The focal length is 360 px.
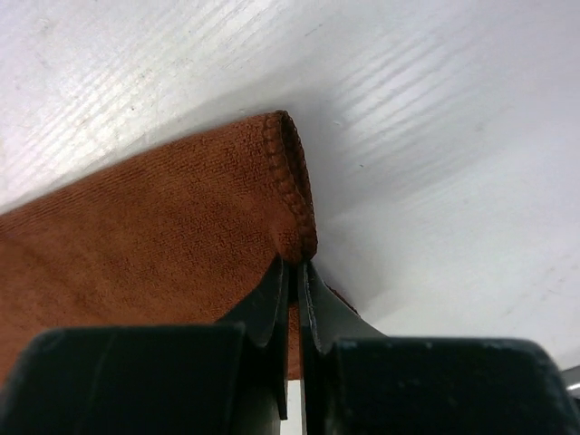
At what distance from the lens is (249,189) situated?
146 mm

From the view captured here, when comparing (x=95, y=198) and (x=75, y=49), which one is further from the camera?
(x=95, y=198)

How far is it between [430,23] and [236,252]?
0.396 ft

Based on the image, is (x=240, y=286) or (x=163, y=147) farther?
(x=240, y=286)

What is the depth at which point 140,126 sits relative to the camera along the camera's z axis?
0.15 meters

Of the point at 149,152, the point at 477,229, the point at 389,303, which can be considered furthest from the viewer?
the point at 389,303

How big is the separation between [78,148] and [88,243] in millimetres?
47

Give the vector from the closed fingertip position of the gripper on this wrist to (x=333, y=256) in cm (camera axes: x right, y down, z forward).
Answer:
(1.9, -0.1, 2.8)

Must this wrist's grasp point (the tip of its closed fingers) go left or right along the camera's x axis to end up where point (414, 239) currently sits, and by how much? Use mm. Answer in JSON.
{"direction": "right", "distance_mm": 58}

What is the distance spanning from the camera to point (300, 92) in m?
0.14

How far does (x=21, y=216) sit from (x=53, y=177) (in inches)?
1.07

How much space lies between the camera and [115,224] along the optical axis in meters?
0.17

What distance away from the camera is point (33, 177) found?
0.518 ft

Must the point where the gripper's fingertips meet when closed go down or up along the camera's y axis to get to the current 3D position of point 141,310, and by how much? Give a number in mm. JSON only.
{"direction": "down", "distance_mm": 29}

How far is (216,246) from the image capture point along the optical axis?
6.55 inches

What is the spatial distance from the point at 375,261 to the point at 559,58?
0.11 m

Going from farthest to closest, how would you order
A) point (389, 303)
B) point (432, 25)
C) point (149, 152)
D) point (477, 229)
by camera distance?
point (389, 303) → point (477, 229) → point (149, 152) → point (432, 25)

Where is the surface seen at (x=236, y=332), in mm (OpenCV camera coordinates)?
(-6, 11, 34)

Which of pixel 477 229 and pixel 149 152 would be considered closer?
pixel 149 152

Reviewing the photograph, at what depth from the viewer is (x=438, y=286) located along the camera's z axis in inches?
7.34

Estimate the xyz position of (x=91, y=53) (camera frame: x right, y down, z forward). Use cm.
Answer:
(-7.7, -6.4, 13.2)

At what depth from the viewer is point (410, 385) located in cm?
3.1

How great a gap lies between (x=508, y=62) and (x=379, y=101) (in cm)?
4.9

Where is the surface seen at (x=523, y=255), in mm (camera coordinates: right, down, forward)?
(112, 16, 175)

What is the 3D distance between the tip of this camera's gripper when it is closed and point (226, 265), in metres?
0.04

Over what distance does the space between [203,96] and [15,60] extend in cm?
7.1

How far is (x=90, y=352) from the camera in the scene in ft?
0.11
